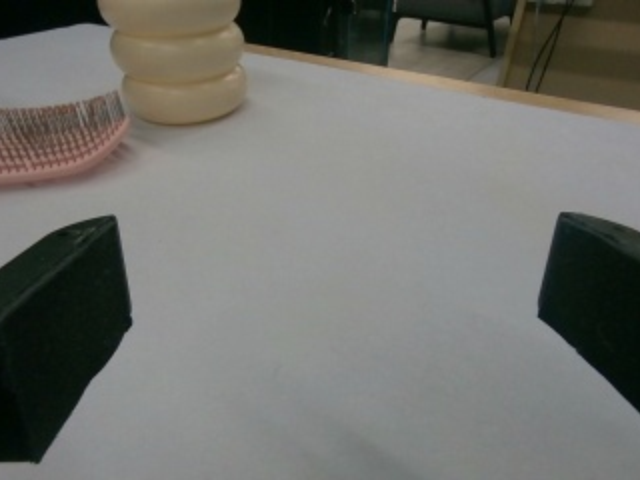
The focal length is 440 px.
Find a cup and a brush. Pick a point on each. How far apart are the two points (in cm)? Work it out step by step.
Cup: at (175, 61), depth ≈ 31.0 cm
Brush: at (21, 145), depth ≈ 27.9 cm
Difference across the image ≈ 11.3 cm
Depth difference = 31.0 - 27.9 = 3.1 cm
Straight-line distance = √(difference across the image² + depth difference²) = √(11.3² + 3.1²) = 11.7 cm
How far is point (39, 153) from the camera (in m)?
0.276
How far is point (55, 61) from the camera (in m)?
0.500
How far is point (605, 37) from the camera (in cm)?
120.7
